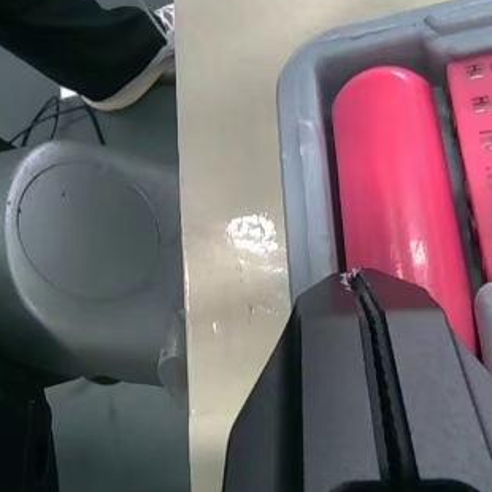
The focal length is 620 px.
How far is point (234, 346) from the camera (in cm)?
13.2
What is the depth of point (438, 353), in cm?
7.1
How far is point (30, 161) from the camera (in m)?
0.231
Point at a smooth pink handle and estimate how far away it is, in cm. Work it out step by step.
Pixel: (392, 191)
Endpoints: (343, 224), (452, 203)
Size in pixels = √((452 − 343)² + (224 − 203)²) = 111 px
Actual size ≈ 2.1 cm
Distance from the camera = focal length × actual size ÷ size in pixels = 620 × 2.1 ÷ 111 = 11.7 cm
